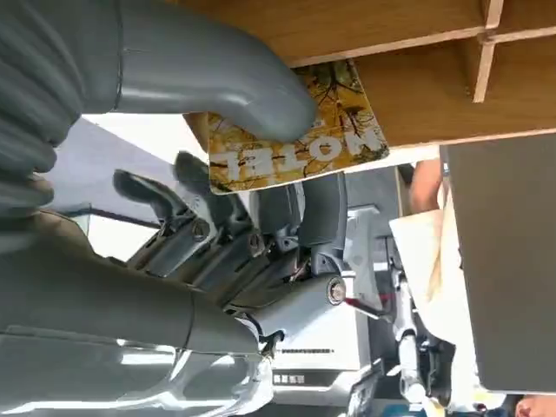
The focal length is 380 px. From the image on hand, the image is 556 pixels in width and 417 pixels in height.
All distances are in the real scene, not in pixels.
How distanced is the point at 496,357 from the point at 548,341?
0.030 meters

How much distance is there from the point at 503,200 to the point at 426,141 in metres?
0.155

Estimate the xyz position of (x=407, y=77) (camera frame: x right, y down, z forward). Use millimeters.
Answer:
(49, -50, 139)

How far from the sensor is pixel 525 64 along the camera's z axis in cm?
12.7

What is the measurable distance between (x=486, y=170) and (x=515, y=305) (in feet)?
0.321

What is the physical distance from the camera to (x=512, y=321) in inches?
8.30

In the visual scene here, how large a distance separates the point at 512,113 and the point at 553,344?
0.152 meters

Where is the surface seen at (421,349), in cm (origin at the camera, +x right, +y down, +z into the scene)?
(71.2, 70.0, 179.4)

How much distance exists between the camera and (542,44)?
127mm

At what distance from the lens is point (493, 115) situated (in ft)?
0.411

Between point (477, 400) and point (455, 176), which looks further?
point (477, 400)

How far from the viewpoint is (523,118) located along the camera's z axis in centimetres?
12.2

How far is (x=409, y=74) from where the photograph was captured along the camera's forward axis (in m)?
0.139

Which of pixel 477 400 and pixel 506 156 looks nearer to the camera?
pixel 506 156

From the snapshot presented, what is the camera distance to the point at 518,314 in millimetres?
211

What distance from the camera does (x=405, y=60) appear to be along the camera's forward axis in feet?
0.463

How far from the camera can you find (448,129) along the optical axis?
0.422 ft

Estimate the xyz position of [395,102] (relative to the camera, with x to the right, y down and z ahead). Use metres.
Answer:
(0.044, -0.039, 0.137)

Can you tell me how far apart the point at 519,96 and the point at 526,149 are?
16.1cm

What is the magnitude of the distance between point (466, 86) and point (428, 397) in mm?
2000
